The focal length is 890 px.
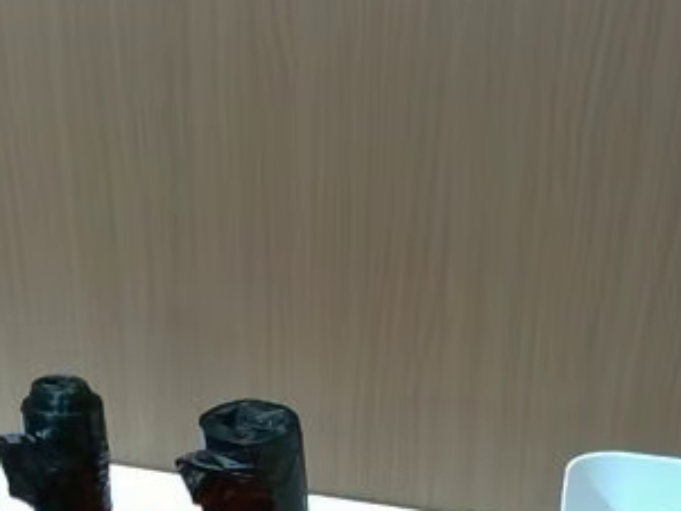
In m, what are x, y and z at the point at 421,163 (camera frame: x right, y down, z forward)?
(0.049, -0.055, 0.565)

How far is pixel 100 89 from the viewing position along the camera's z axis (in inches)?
23.58

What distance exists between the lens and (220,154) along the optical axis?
592 millimetres

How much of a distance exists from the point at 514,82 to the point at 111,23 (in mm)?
257

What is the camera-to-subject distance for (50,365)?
0.66 m

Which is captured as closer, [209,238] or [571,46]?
[571,46]

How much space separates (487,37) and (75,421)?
31.9 centimetres

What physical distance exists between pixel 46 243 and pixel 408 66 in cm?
28.5

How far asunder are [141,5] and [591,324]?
0.35m

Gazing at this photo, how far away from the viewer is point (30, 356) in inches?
26.14

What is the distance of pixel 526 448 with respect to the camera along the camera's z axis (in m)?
0.60

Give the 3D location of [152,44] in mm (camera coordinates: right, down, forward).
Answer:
(-122, -135, 583)

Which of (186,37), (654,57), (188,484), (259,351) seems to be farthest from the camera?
(259,351)

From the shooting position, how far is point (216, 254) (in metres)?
0.61

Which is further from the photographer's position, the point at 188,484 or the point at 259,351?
the point at 259,351

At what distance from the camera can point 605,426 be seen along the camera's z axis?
583mm

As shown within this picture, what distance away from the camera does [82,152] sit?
612 millimetres

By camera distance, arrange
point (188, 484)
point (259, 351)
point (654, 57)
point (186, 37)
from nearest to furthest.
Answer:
point (188, 484)
point (654, 57)
point (186, 37)
point (259, 351)

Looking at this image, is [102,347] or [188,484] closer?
[188,484]

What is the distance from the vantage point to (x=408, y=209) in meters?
0.57

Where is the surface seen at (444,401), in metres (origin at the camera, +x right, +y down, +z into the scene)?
(0.069, 0.099, 0.602)

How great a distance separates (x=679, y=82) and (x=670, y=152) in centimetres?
3.8

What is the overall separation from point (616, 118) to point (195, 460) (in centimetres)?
31.6
